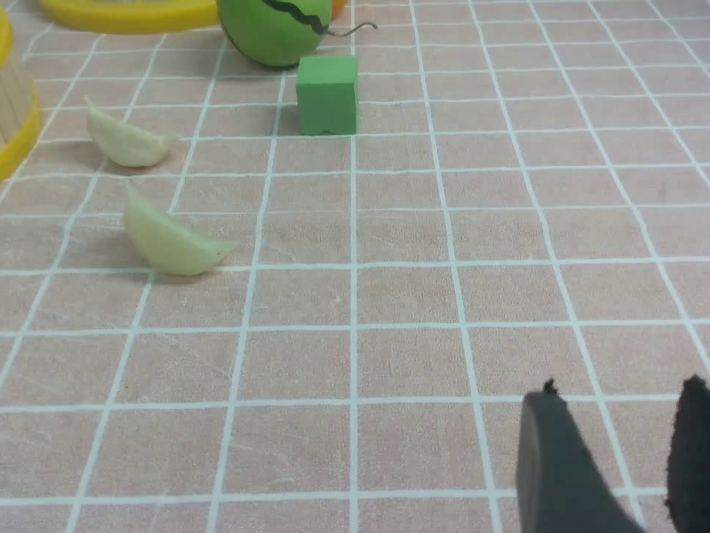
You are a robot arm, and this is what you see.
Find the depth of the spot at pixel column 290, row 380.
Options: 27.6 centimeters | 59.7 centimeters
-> 27.6 centimeters
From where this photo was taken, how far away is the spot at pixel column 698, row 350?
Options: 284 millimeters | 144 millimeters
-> 284 millimeters
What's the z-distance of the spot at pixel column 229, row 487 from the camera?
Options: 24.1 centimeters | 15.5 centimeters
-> 24.1 centimeters
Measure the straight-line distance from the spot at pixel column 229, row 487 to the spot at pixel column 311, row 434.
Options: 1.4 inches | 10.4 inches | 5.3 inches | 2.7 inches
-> 1.4 inches
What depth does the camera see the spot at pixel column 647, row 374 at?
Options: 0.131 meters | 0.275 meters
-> 0.275 meters
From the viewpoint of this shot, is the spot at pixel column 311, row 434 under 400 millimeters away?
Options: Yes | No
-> Yes
